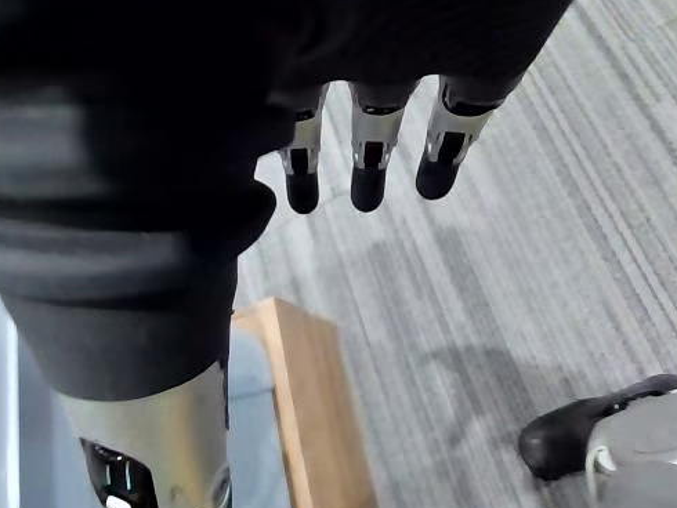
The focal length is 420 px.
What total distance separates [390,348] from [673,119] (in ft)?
1.494

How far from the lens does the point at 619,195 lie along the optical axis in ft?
1.855

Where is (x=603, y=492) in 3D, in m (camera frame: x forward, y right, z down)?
(0.236, 0.150, 0.135)

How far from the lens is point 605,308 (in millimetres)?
531

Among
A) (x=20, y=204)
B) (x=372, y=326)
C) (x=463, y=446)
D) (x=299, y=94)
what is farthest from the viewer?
(x=372, y=326)

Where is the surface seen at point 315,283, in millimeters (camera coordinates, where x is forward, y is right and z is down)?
(684, -37, 48)

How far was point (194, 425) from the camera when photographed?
6.2 centimetres

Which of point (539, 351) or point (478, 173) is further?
point (478, 173)

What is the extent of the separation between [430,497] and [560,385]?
8.54 inches

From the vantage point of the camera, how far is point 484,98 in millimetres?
118

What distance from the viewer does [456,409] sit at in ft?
1.811

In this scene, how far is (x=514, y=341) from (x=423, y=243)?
0.184m

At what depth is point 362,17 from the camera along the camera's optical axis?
6.0 cm

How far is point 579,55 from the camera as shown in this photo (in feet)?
2.094

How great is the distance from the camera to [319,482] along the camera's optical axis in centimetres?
45.2

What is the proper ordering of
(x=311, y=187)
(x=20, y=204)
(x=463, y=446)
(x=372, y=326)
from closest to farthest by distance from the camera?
(x=20, y=204), (x=311, y=187), (x=463, y=446), (x=372, y=326)

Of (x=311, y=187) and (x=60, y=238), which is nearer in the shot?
(x=60, y=238)

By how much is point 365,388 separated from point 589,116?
1.565ft

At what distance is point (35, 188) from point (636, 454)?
0.300 m

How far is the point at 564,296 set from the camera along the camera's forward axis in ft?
1.805

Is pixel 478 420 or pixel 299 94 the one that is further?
pixel 478 420

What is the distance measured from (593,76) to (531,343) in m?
0.372

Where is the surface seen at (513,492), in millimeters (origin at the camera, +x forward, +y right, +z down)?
(502, 214, 291)
